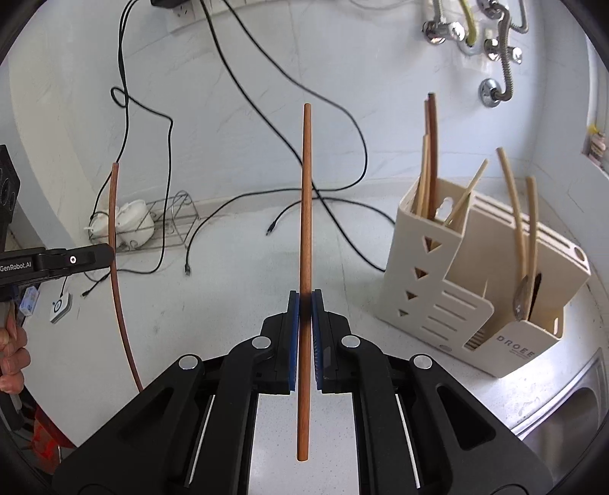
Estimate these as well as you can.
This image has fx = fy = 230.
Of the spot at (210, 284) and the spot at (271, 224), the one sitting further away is the spot at (271, 224).
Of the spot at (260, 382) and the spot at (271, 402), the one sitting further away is the spot at (271, 402).
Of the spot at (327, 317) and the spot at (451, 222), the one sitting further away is the spot at (451, 222).
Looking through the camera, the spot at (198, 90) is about 316 millimetres away.
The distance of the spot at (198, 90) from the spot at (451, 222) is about 425 millimetres.
